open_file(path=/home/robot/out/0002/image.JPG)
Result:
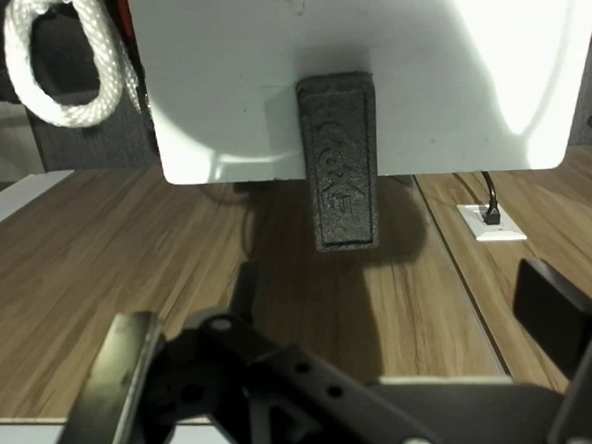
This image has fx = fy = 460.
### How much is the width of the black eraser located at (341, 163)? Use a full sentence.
The breadth of the black eraser located at (341, 163) is about 4.7 cm.

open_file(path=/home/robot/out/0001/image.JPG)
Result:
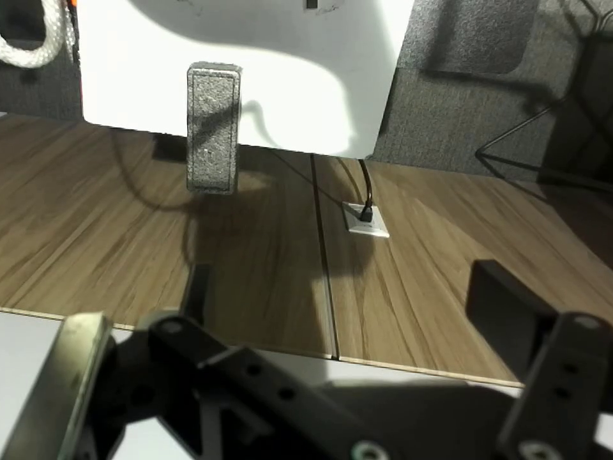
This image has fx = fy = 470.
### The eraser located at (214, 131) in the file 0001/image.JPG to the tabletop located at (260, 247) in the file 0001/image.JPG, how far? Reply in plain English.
Straight-line distance, the eraser located at (214, 131) in the file 0001/image.JPG to the tabletop located at (260, 247) in the file 0001/image.JPG: 41.2 cm.

